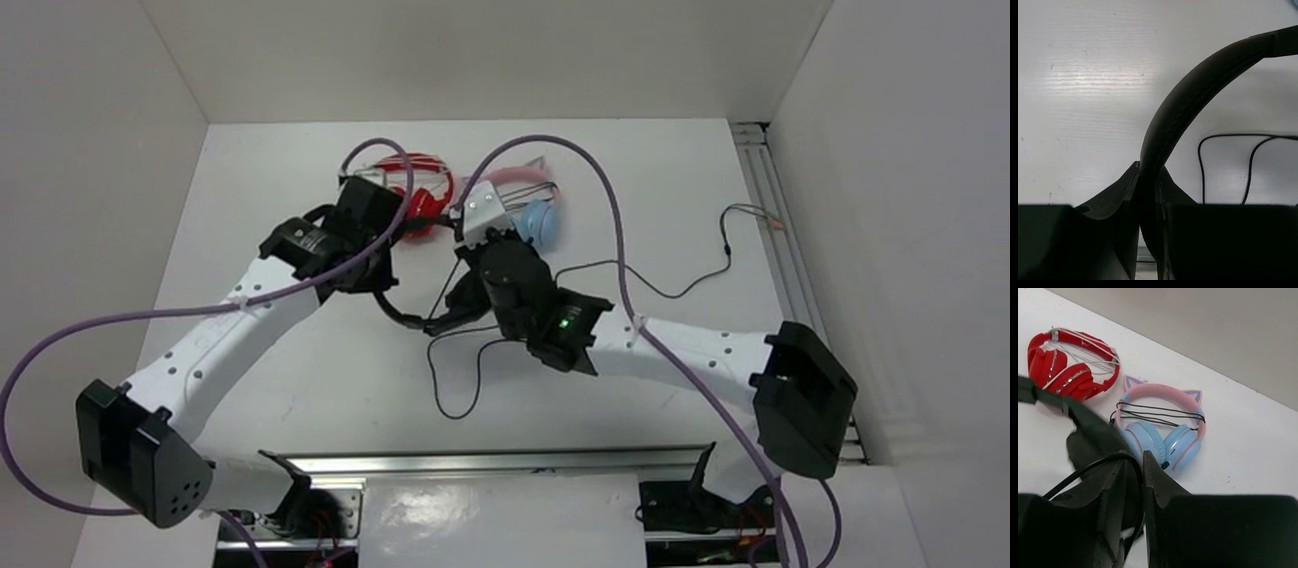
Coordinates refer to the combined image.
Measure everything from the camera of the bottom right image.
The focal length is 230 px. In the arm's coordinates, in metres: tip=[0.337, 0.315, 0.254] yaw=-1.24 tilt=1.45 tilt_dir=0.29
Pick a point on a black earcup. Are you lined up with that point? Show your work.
Black earcup: pixel (1092, 442)
Where the gripper would land if lowered vertically: (1100, 521)
Gap right in the image ≈ -0.028 m
Gap up in the image ≈ 0.021 m
Image right, in the arm's axes = (cos(yaw), sin(yaw)) = (cos(-1.24), sin(-1.24)) = (0.325, -0.946)
Image up, in the arm's axes = (-sin(yaw), cos(yaw)) = (0.946, 0.325)
Move = gap right × image right + gap up × image up = -0.028 × (0.325, -0.946) + 0.021 × (0.946, 0.325) = (0.011, 0.033) m
New position = tip + move = (0.337, 0.315) + (0.011, 0.033) = (0.348, 0.348) m
Length of the move = √(0.011² + 0.033²) = 0.035 m
Lined up (within 0.02 m)? 0.035 ≥ 0.02, so no
